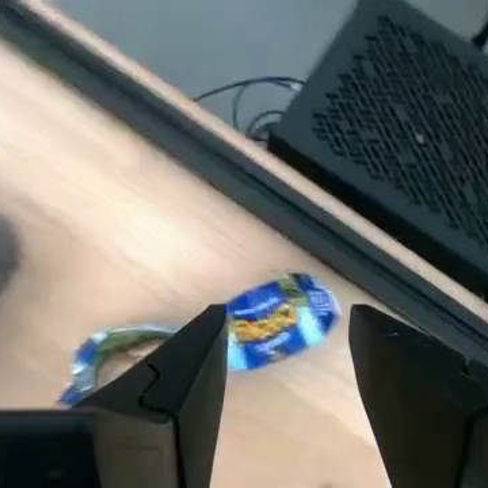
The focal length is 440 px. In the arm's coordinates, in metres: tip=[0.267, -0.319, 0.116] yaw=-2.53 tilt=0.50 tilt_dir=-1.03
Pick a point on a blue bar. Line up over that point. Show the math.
Blue bar: at (278, 316)
Going straight down, the gripper lands at: (263, 316)
Error right in the image ≈ 0.006 m
Error up in the image ≈ 0.000 m
Image right, in the arm's axes = (cos(yaw), sin(yaw)) = (cos(-2.53), sin(-2.53)) = (-0.819, -0.574)
Image up, in the arm's axes = (-sin(yaw), cos(yaw)) = (0.574, -0.819)
Move = error right × image right + error up × image up = 0.006 × (-0.819, -0.574) + 0.000 × (0.574, -0.819) = (-0.005, -0.003) m
New position = tip + move = (0.267, -0.319) + (-0.005, -0.003) = (0.262, -0.322) m
Distance to move = √((-0.005)² + (-0.003)²) = 0.006 m
Lined up before the move (within 0.02 m)? 0.006 < 0.02, so yes
